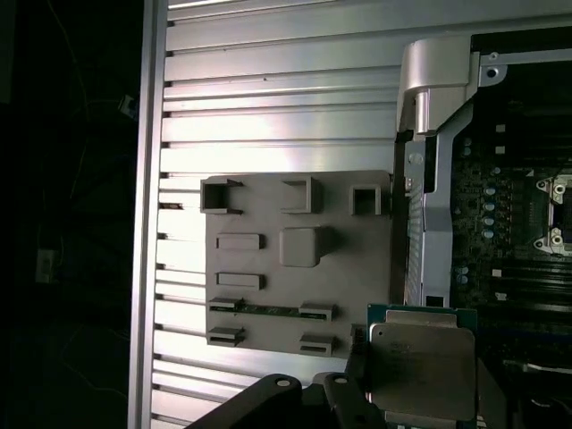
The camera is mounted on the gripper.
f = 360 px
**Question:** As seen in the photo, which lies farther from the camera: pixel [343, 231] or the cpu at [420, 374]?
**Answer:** pixel [343, 231]

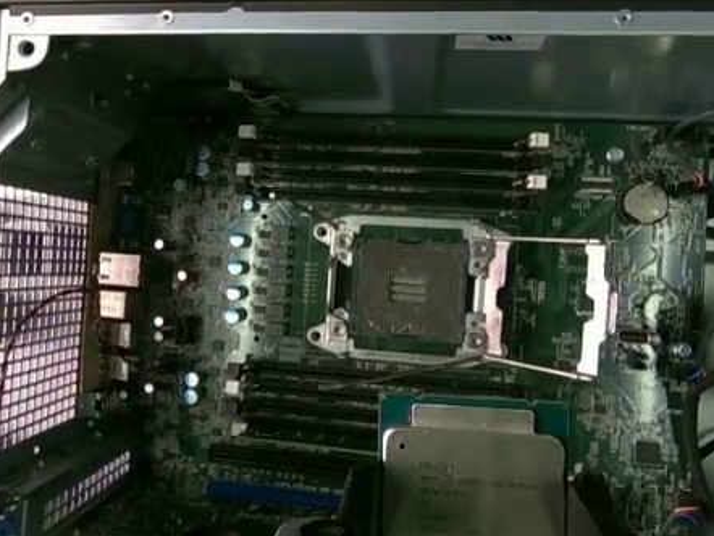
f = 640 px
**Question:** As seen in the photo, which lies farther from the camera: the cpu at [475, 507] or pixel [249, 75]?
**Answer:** pixel [249, 75]

